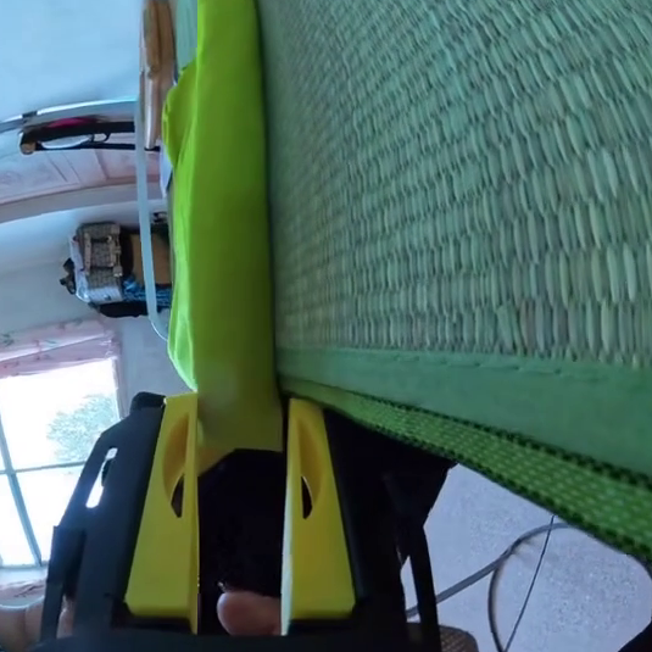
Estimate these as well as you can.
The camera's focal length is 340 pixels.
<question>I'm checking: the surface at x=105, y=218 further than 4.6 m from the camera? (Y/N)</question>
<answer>N</answer>
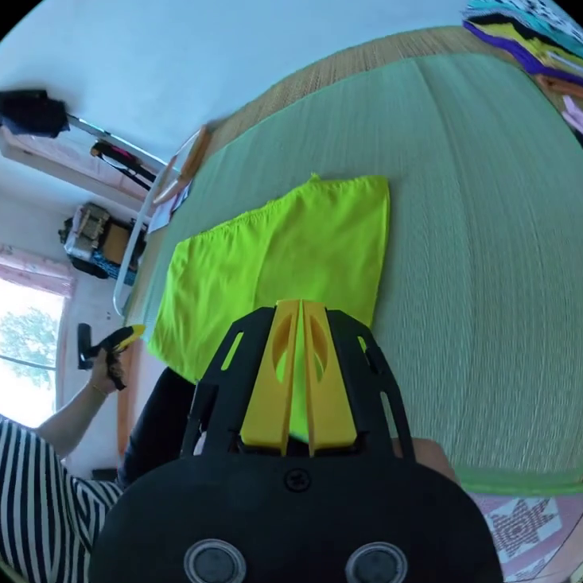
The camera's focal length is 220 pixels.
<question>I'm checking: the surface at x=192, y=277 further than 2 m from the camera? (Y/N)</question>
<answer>N</answer>
